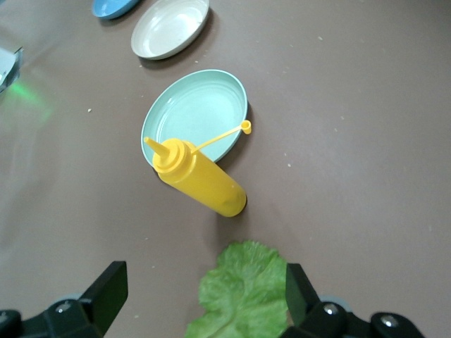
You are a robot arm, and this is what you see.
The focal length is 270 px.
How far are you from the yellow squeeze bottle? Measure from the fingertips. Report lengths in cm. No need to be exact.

Right now, the yellow squeeze bottle is 11 cm from the gripper tips.

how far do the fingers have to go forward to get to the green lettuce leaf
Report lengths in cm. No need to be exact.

Along the gripper's pointing direction, the green lettuce leaf lies ahead of the fingertips by 14 cm.

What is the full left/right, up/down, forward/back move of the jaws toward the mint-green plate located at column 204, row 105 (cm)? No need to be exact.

I can touch the mint-green plate with my fingertips by moving 3 cm left, 14 cm up and 33 cm forward.

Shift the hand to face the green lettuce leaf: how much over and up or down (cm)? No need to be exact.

Along its own axes, the gripper should go toward the green lettuce leaf by 3 cm right and 10 cm down.

